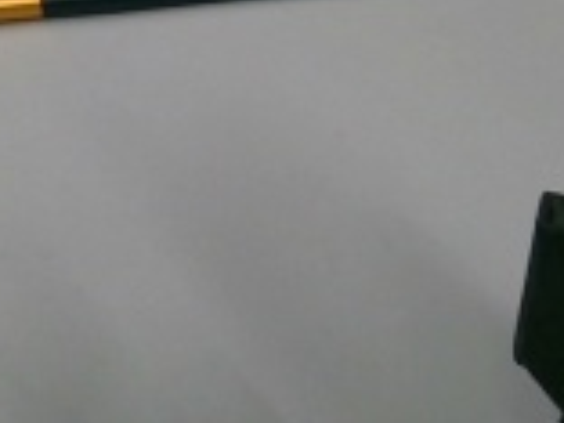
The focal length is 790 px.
The camera sees point x=417, y=356 at a depth of 15.1 centimeters.
The camera sees point x=547, y=81 at a depth of 19.8 centimeters.
The camera sees point x=265, y=247 at a depth of 16.2 centimeters.
The camera sees point x=204, y=377 at a depth of 14.4 centimeters.
The camera sees point x=139, y=291 at a depth of 15.3 centimeters.
The camera sees point x=399, y=330 at a depth of 15.3 centimeters.
The depth of point x=265, y=312 is 15.3 centimeters.
